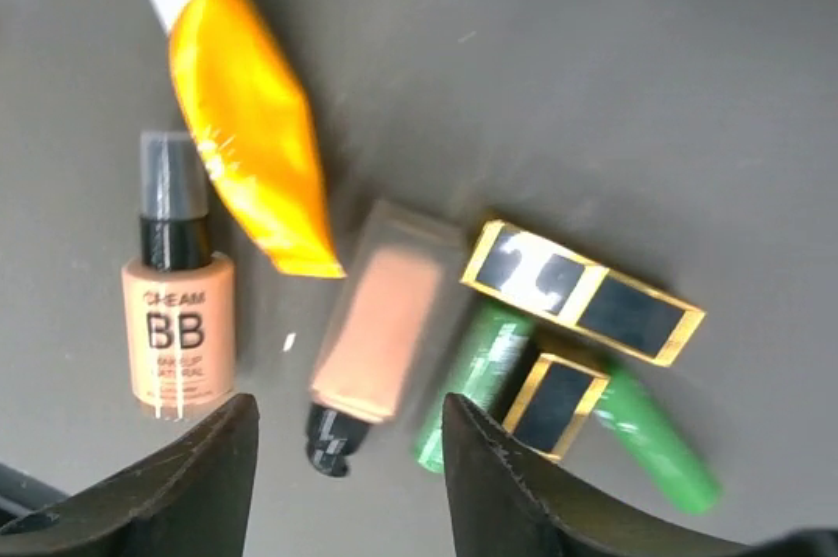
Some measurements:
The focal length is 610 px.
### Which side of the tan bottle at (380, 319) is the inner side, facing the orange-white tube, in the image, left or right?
Left

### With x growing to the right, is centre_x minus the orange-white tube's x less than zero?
No

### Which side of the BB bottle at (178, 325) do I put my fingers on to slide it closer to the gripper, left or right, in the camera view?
Left

